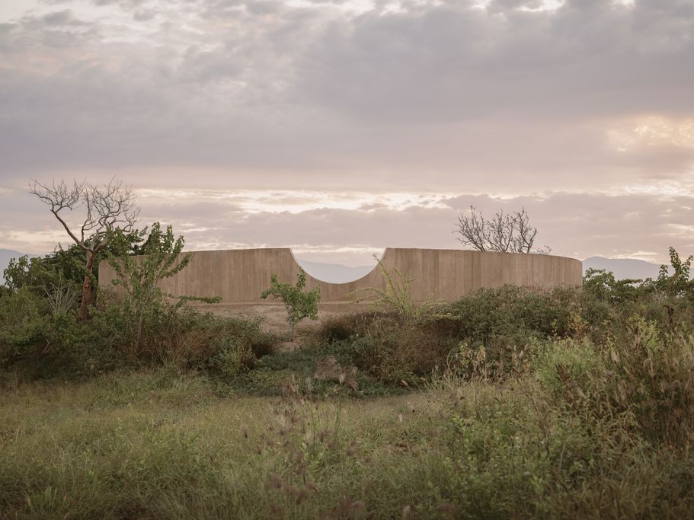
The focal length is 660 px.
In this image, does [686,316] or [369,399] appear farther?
[686,316]

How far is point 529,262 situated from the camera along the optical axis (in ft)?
54.8

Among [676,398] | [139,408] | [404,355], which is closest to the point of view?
[676,398]

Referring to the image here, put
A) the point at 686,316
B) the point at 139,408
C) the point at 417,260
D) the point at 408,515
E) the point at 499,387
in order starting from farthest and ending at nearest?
the point at 417,260 → the point at 686,316 → the point at 139,408 → the point at 499,387 → the point at 408,515

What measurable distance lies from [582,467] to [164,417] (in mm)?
3748

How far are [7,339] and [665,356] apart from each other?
28.8ft

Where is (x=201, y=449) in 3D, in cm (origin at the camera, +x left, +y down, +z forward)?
(102, 134, 466)

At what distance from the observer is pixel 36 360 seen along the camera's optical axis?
9838mm

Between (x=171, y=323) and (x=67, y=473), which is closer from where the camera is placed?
(x=67, y=473)

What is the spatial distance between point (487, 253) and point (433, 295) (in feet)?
5.84

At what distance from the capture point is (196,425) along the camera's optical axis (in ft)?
18.6

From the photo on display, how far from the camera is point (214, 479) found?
13.7 feet

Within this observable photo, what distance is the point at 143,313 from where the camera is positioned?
988 cm

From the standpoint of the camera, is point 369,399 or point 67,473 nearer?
point 67,473

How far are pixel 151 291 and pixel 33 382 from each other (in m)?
2.08

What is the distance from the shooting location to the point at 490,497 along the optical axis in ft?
11.1

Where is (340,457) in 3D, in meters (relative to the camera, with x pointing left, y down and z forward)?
(0.05, 1.35, 4.52)

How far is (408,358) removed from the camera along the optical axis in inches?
374

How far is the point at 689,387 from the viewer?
3963mm

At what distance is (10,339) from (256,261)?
6.99m

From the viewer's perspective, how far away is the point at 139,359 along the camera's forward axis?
9.77 metres

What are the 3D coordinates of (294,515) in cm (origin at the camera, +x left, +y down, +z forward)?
(27, 130, 338)

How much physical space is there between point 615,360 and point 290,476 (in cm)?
214
